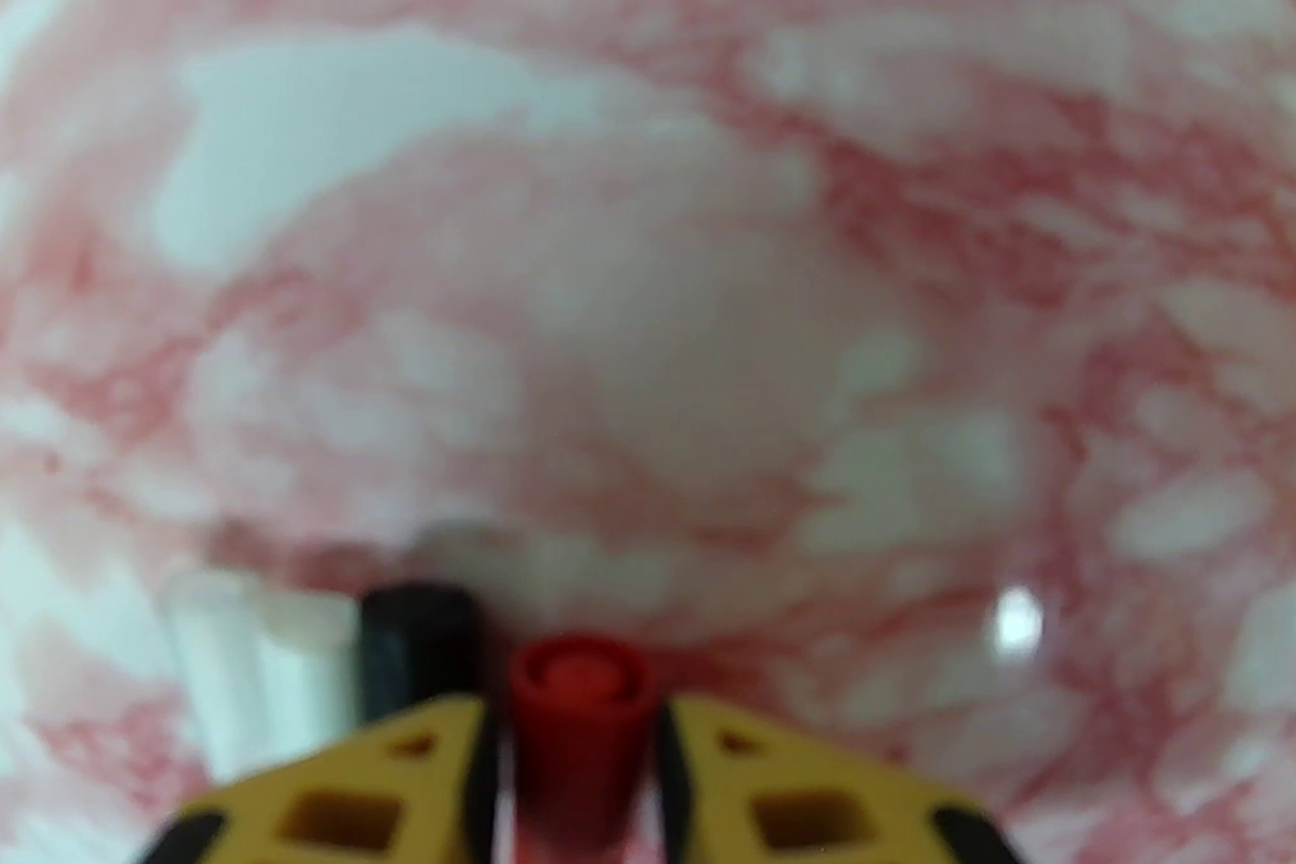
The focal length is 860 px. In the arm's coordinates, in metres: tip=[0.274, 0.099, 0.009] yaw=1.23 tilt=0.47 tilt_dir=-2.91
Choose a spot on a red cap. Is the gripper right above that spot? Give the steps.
Red cap: pixel (572, 769)
Going straight down, the gripper lands at: (599, 747)
Gap right in the image ~ -0.002 m
Gap up in the image ~ -0.002 m
Image right, in the arm's axes = (cos(yaw), sin(yaw)) = (cos(1.23), sin(1.23)) = (0.334, 0.942)
Image up, in the arm's axes = (-sin(yaw), cos(yaw)) = (-0.942, 0.334)
Move = gap right * image right + gap up * image up = -0.002 * (0.334, 0.942) + (-0.002) * (-0.942, 0.334) = (0.001, -0.003) m
Goal = tip + move = (0.274, 0.099) + (0.001, -0.003) = (0.275, 0.096) m
Distance to move = sqrt(0.001**2 + (-0.003)**2) = 0.003 m
Lined up (within 0.02 m)? 0.003 < 0.02, so yes
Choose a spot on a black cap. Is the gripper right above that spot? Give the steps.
Black cap: pixel (418, 641)
Going straight down, the gripper lands at: (599, 747)
Gap right in the image ~ -0.020 m
Gap up in the image ~ 0.012 m
Image right, in the arm's axes = (cos(yaw), sin(yaw)) = (cos(1.23), sin(1.23)) = (0.334, 0.942)
Image up, in the arm's axes = (-sin(yaw), cos(yaw)) = (-0.942, 0.334)
Move = gap right * image right + gap up * image up = -0.020 * (0.334, 0.942) + 0.012 * (-0.942, 0.334) = (-0.018, -0.015) m
Goal = tip + move = (0.274, 0.099) + (-0.018, -0.015) = (0.256, 0.084) m
Distance to move = sqrt((-0.018)**2 + (-0.015)**2) = 0.023 m
Lined up (within 0.02 m)? 0.023 >= 0.02, so no
